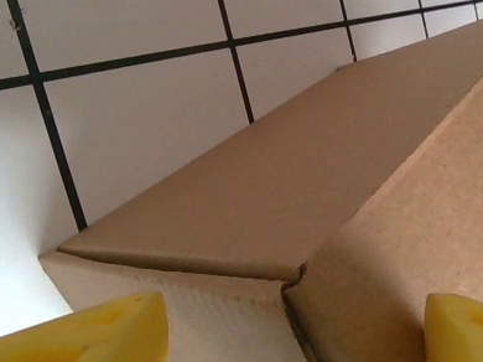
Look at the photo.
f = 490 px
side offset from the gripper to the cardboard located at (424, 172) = right 3.0 cm
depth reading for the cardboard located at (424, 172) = 11.2 cm
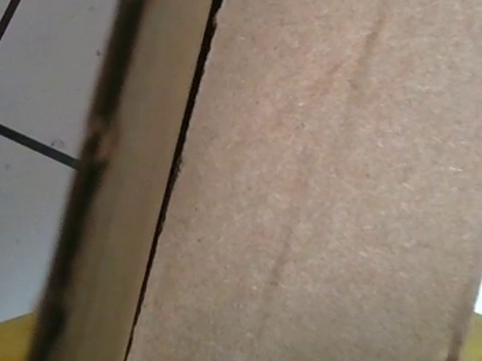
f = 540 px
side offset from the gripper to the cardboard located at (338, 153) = right 1.2 cm
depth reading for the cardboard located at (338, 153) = 7.0 cm
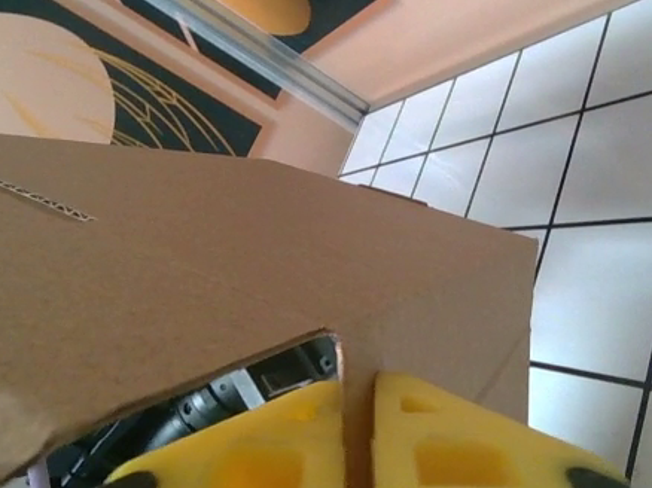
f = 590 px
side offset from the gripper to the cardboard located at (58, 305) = left 4.0 cm
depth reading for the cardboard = 7.8 cm
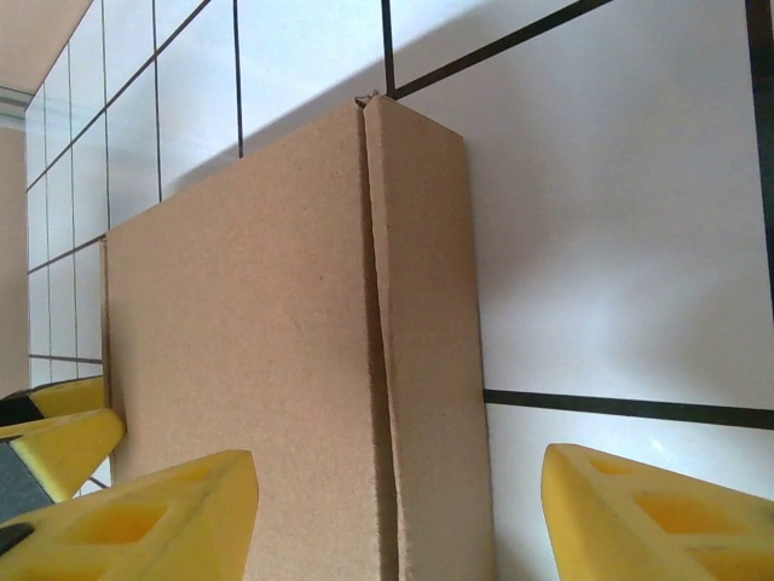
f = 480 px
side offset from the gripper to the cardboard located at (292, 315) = left 2.9 cm
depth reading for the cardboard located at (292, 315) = 13.7 cm
